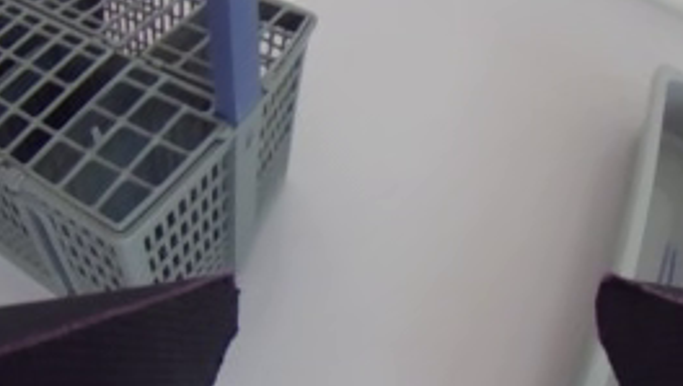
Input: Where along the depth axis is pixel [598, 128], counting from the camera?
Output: ~0.44 m.
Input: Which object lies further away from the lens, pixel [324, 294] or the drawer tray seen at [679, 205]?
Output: The drawer tray seen at [679, 205].
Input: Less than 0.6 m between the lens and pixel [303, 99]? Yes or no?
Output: Yes.
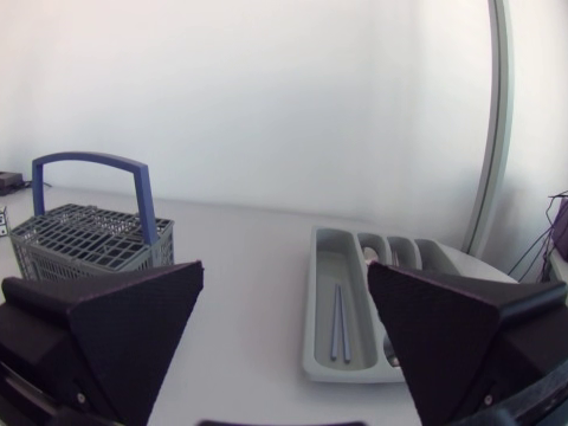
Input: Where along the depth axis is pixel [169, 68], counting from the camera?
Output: ~0.68 m.
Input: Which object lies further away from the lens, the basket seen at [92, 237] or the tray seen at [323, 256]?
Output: The tray.
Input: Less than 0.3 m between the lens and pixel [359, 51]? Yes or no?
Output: No.
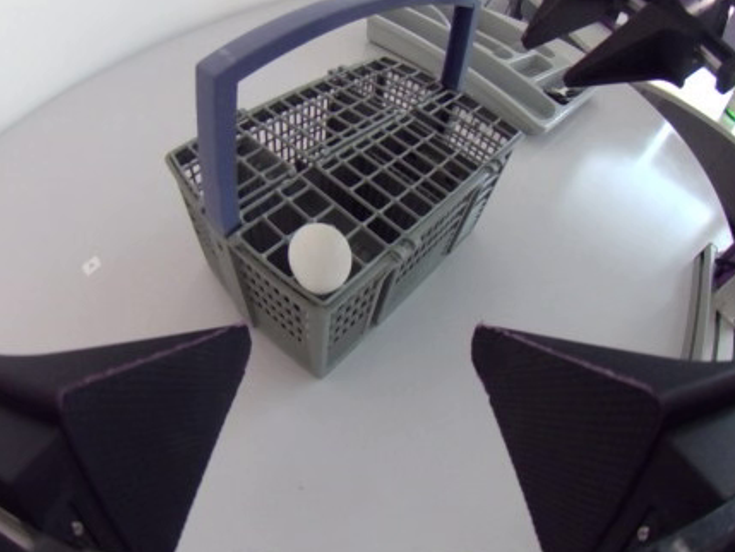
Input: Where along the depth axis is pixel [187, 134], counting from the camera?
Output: ~0.40 m.
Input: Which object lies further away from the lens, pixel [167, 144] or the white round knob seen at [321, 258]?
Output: Pixel [167, 144].
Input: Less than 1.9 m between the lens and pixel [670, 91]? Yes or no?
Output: Yes.
